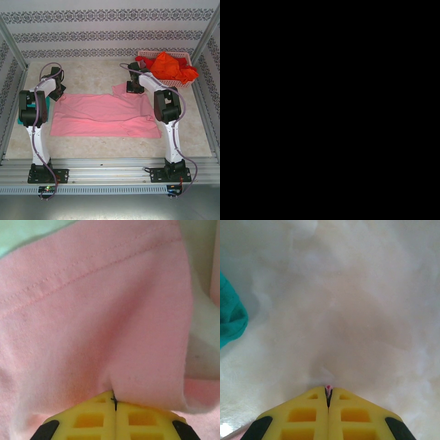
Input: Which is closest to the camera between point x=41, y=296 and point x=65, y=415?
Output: Point x=65, y=415
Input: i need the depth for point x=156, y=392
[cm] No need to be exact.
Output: Approximately 7 centimeters
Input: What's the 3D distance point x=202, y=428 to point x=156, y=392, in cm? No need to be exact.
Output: Approximately 4 centimeters
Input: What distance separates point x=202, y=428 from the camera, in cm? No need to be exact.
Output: Approximately 9 centimeters
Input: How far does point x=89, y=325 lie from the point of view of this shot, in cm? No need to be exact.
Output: Approximately 9 centimeters
